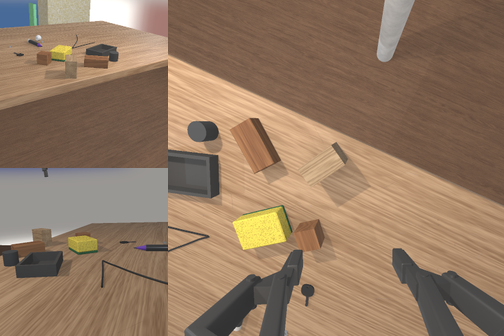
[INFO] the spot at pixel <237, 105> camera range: 0.38 m
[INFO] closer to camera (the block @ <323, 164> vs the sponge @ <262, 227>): the block
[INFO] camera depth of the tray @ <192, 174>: 0.42 m
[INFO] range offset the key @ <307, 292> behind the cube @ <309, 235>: 0.07 m
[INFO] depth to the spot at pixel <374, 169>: 0.37 m
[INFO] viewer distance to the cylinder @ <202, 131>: 0.36 m
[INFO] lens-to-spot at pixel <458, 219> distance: 0.37 m
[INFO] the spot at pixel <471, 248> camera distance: 0.37 m
